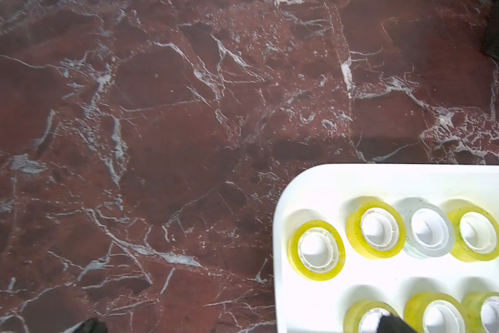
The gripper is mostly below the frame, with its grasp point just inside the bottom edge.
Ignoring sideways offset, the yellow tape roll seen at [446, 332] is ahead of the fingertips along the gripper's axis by 9.3 centimetres.
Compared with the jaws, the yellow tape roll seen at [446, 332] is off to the right.
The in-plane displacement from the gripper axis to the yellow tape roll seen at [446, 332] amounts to 17.3 centimetres right and 13.7 centimetres down.
